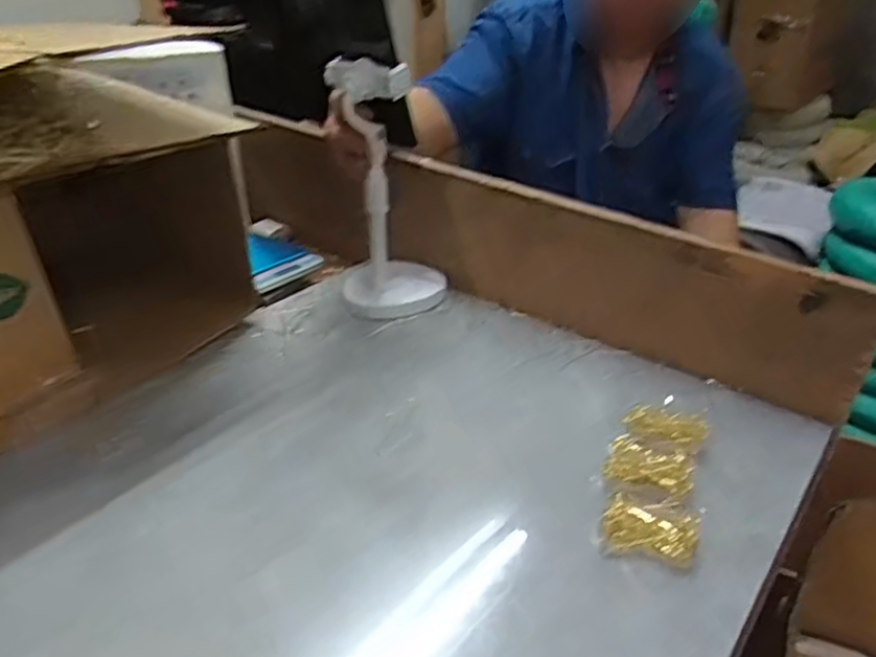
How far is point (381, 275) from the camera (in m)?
0.70
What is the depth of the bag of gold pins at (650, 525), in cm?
52.7
